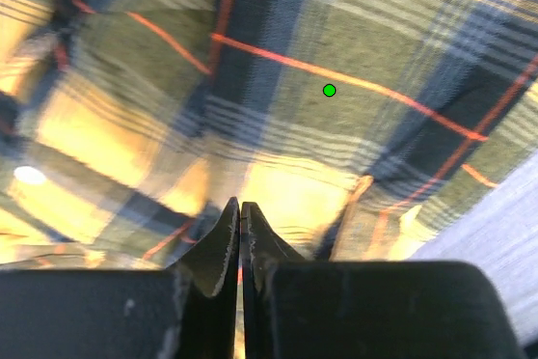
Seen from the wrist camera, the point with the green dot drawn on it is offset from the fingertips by 0.039 m right.
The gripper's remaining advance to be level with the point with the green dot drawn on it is 0.050 m.
